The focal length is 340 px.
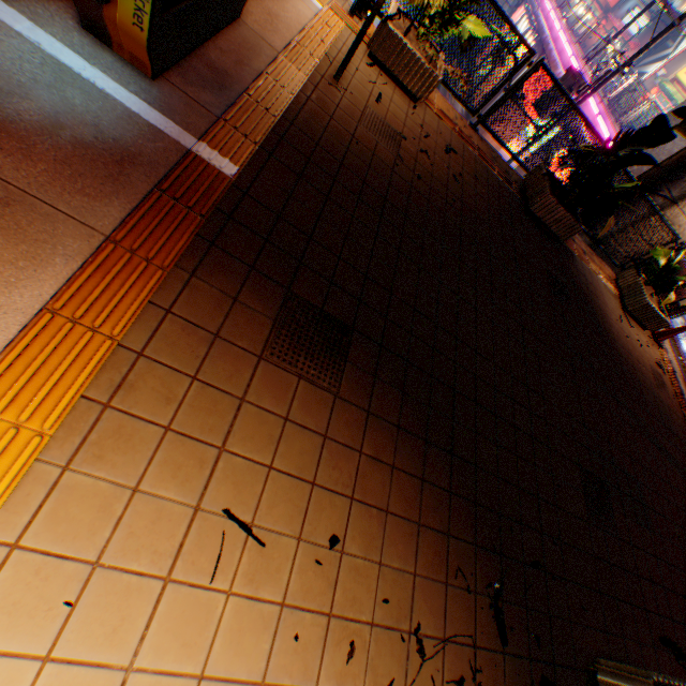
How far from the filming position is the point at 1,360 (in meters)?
1.45

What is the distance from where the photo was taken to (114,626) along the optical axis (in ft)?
4.43

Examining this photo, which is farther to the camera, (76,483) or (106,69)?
(106,69)

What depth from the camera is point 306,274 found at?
262 centimetres

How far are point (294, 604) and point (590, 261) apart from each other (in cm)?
839

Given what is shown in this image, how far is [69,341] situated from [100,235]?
0.64 metres

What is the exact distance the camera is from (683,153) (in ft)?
23.7

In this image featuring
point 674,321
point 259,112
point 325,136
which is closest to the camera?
point 259,112

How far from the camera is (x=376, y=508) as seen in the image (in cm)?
220

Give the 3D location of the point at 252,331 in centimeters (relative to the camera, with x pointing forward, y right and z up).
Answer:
(218, -58, 7)

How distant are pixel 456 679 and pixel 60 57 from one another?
14.9 feet

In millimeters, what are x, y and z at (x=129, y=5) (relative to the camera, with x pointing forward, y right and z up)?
(2051, -1279, 2016)

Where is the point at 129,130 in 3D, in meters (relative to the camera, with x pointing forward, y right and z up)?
(2.23, -1.39, 1.38)

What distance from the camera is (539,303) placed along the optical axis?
4934 mm

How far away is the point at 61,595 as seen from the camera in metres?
1.30

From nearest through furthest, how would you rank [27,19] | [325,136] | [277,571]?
[277,571], [27,19], [325,136]

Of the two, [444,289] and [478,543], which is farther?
[444,289]

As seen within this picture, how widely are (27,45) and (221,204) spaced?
1358 mm

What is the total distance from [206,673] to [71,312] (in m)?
1.73

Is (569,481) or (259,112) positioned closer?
(259,112)

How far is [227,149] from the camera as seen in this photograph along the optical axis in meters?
2.64

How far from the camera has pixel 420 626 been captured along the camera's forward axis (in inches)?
81.4

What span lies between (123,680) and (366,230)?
10.6 ft
